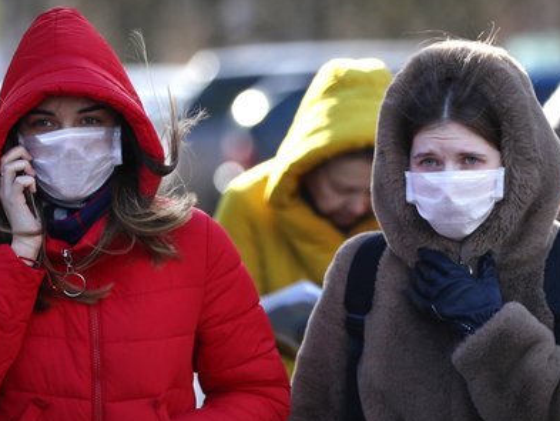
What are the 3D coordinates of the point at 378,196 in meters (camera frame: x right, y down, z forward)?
(0.22, -0.03, 7.41)

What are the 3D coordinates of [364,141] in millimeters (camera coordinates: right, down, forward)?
(238, -194, 9507)

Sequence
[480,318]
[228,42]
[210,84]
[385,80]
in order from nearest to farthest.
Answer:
[480,318] → [385,80] → [210,84] → [228,42]

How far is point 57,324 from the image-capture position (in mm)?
7040

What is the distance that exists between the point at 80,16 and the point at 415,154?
89 centimetres

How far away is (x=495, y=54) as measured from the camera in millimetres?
7198

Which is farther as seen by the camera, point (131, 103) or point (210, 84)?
point (210, 84)

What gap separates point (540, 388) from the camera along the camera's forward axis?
22.3 ft

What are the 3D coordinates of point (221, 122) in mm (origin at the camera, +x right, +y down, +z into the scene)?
(-614, -928, 35285)

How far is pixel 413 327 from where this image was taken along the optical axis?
23.7 ft

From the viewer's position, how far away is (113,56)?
7560 mm

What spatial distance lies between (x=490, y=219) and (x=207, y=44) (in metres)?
66.6

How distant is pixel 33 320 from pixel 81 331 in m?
0.12

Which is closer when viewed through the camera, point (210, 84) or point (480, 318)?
point (480, 318)

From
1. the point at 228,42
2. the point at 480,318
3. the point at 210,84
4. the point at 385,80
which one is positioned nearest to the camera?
the point at 480,318

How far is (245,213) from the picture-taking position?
9.75 meters

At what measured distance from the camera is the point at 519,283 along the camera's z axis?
281 inches

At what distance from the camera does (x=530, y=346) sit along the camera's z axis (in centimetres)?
681

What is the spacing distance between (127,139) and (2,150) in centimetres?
36

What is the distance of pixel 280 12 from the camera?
224 ft

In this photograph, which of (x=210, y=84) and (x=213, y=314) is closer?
(x=213, y=314)

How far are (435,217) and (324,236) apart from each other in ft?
7.89

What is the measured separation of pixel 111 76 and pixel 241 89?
28734mm
